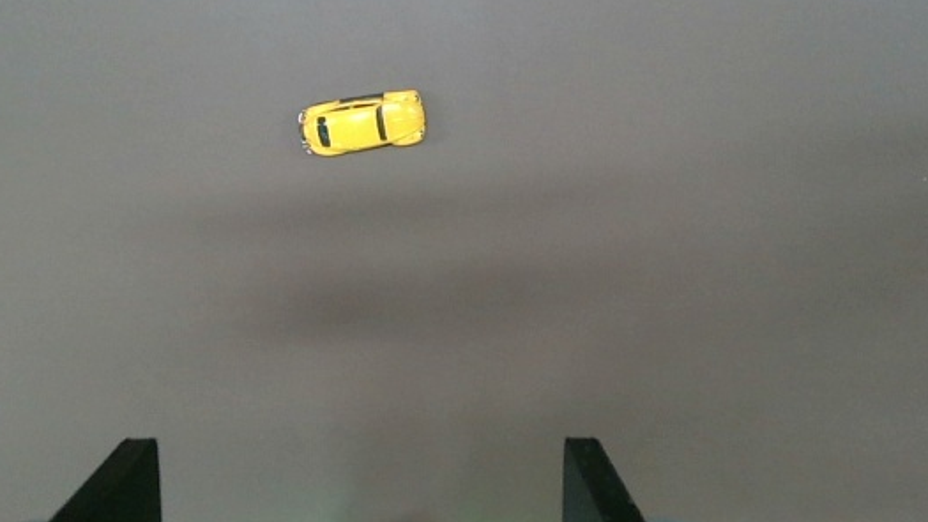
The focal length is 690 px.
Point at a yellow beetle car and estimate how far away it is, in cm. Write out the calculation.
Position in the image: (352, 124)
Edge pixels: (301, 131), (424, 115)
Size in pixels = √((424 − 301)² + (131 − 115)²) = 124 px
True size ≈ 10.7 cm
Distance = focal length × true size / size in pixels = 690 × 10.7 / 124 = 59.5 cm
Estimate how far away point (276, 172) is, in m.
0.62
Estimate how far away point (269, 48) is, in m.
0.60
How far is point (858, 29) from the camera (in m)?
0.60
